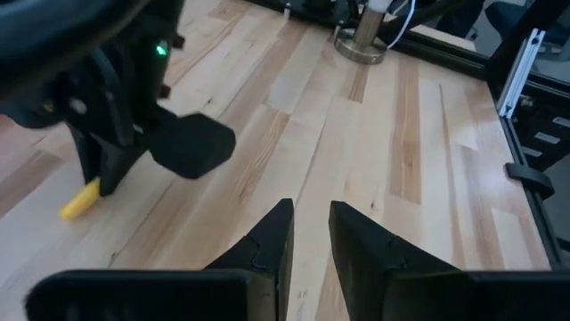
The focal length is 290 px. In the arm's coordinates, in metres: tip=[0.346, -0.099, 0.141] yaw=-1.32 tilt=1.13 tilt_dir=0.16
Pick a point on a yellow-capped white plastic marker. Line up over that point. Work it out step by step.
Yellow-capped white plastic marker: pixel (85, 199)
Going straight down, the gripper lands: below the picture
Offset right in the picture ≈ -0.159 m
Offset up in the picture ≈ 0.082 m
Picture right, in the arm's axes = (cos(yaw), sin(yaw)) = (cos(-1.32), sin(-1.32)) = (0.248, -0.969)
Picture up, in the arm's axes = (-sin(yaw), cos(yaw)) = (0.969, 0.248)
Move = offset right * picture right + offset up * picture up = -0.159 * (0.248, -0.969) + 0.082 * (0.969, 0.248) = (0.040, 0.174) m
New position = tip + move = (0.346, -0.099) + (0.040, 0.174) = (0.386, 0.075) m
Length of the move = sqrt(0.040^2 + 0.174^2) = 0.179 m
Lined up already (within 0.02 m)? 0.179 >= 0.02, so no
